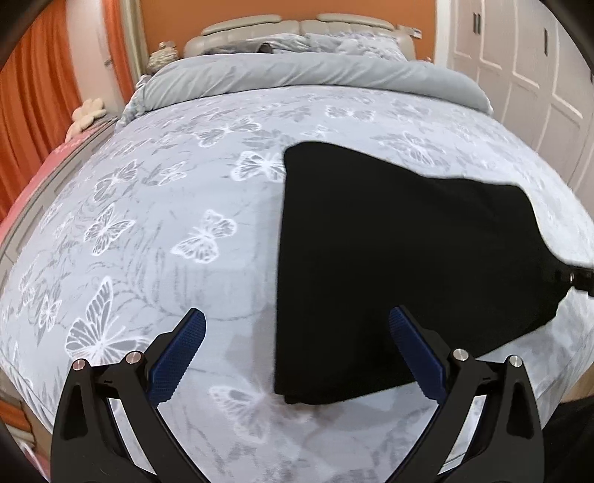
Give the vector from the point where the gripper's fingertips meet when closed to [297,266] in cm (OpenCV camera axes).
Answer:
(0.2, -1.6, 3.7)

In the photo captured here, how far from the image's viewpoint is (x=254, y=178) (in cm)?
30.4

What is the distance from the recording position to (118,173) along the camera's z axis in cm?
37.9

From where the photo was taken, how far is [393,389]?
12.9cm

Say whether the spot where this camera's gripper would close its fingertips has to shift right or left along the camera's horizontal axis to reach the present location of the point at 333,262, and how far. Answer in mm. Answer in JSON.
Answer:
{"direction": "right", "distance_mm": 28}

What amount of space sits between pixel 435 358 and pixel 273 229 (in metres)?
0.198

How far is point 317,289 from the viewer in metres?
0.156

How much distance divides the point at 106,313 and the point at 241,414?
17.7 centimetres

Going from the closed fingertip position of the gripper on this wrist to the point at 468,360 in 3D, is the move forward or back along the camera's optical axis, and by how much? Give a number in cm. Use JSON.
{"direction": "back", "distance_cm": 7.4}

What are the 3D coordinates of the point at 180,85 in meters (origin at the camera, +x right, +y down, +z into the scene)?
(-0.499, -0.676, 0.730)

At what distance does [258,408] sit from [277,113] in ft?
1.858

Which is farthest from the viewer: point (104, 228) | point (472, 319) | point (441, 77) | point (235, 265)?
point (441, 77)

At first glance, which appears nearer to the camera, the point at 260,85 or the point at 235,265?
the point at 235,265

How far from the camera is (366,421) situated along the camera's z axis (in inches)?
4.55

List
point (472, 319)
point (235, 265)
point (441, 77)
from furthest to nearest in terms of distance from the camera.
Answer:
1. point (441, 77)
2. point (235, 265)
3. point (472, 319)

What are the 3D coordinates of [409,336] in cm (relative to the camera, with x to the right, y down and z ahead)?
(5.2, 4.4, 8.9)

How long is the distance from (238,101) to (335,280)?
2.334 ft

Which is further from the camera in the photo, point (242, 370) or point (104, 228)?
point (104, 228)

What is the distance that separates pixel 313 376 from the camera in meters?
0.124

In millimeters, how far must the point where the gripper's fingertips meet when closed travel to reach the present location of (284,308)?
25

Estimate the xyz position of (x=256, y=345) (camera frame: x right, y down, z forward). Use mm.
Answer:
(-30, 80, 160)

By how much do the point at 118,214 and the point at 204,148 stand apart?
20.3 centimetres

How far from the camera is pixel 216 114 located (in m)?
0.552

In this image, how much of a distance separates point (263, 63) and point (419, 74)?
65.1 centimetres

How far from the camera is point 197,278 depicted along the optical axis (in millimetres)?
201

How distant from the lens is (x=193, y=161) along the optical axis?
1.175ft

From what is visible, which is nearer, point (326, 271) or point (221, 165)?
point (326, 271)
